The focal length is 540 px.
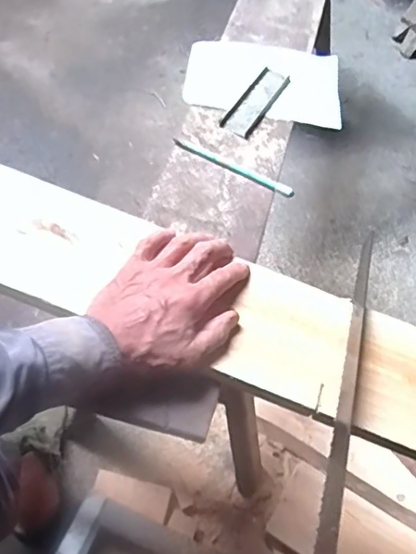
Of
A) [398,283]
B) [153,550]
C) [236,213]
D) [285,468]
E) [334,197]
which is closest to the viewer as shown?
[236,213]

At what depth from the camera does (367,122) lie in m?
1.45

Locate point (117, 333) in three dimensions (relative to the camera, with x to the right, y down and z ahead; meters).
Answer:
(-0.074, 0.045, 0.437)

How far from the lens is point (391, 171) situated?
53.27 inches

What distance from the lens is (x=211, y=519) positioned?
861 millimetres

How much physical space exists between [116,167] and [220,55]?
651 mm

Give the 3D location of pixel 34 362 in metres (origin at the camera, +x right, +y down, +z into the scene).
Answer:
(-0.118, 0.058, 0.367)

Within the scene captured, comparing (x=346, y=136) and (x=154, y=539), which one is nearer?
(x=154, y=539)

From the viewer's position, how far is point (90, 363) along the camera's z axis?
406 mm

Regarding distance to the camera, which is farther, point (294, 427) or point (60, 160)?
point (60, 160)

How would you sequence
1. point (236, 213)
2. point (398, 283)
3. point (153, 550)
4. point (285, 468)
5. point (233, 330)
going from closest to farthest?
1. point (233, 330)
2. point (236, 213)
3. point (153, 550)
4. point (285, 468)
5. point (398, 283)

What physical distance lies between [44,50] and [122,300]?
1317 mm

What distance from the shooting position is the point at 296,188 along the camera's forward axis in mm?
1296

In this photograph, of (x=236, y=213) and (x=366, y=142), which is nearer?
(x=236, y=213)

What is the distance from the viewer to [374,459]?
0.92 metres

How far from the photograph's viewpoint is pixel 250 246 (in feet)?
1.92

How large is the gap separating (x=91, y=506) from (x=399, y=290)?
74.9 centimetres

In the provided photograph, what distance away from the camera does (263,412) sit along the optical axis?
0.94 m

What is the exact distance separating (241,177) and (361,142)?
886 mm

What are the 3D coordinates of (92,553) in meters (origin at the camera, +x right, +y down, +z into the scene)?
(-0.174, 0.415, 0.806)

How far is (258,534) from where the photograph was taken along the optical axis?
2.818 feet

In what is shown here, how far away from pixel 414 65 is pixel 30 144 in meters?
1.17

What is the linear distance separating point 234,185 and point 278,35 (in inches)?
13.10
